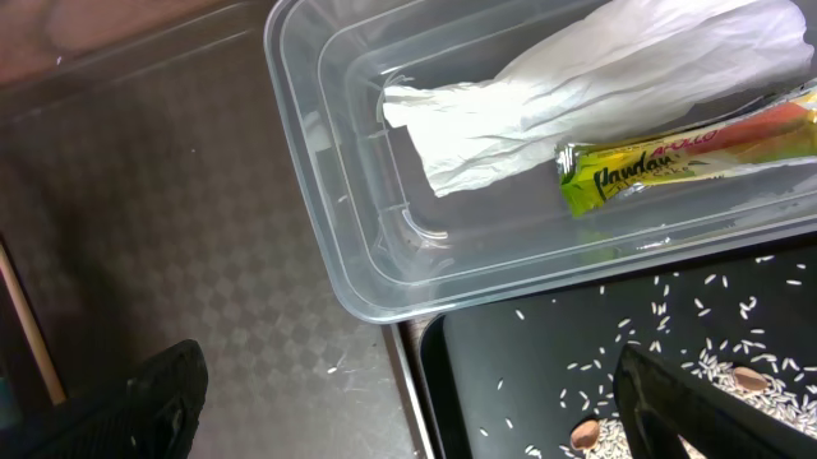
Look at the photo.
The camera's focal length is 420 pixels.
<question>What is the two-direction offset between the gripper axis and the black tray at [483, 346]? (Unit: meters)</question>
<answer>right: 0.049 m, down: 0.105 m</answer>
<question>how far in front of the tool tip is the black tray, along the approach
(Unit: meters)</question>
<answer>approximately 0.135 m</answer>
